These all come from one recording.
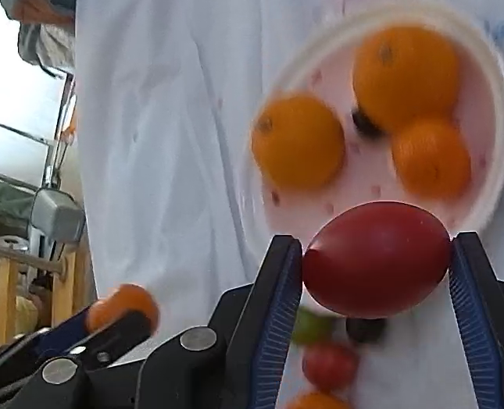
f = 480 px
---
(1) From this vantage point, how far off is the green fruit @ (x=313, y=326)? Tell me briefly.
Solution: It's about 279 mm away.
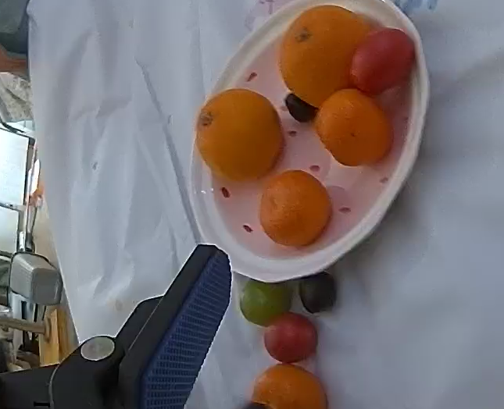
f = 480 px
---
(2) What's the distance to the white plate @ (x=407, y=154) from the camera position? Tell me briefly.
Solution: I'd estimate 231 mm.
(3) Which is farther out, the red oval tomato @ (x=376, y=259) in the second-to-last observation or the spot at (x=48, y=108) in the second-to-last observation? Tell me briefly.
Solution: the spot at (x=48, y=108) in the second-to-last observation
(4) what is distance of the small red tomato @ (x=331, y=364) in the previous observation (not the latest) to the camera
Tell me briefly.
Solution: It's about 261 mm away.
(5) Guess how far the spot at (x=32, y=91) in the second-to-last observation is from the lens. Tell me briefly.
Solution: Roughly 2537 mm.
